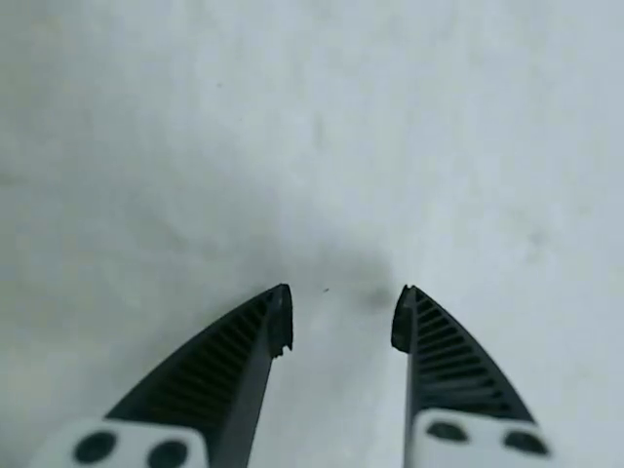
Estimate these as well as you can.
How far into the scene is pixel [162, 40], counting from the camera?
A) 11.5 centimeters
B) 6.0 centimeters
C) 3.1 centimeters
Answer: A
Straight-line distance, pixel [43, 51] to pixel [162, 40]?
A) 2.9 centimeters
B) 1.5 centimeters
Answer: A
Tell me the distance between the camera and pixel [112, 76].
A) 4.1 centimeters
B) 11.4 centimeters
C) 6.9 centimeters
Answer: B
Is pixel [34, 22] nearer than 5.4 centimeters to the camera or not?
A) No
B) Yes
Answer: A
In the actual world, pixel [34, 22] is how far from pixel [116, 21]?
Answer: 1.9 centimeters
Estimate how far from the lens pixel [32, 57] is.
A) 40.1 centimeters
B) 10.9 centimeters
C) 20.9 centimeters
Answer: B
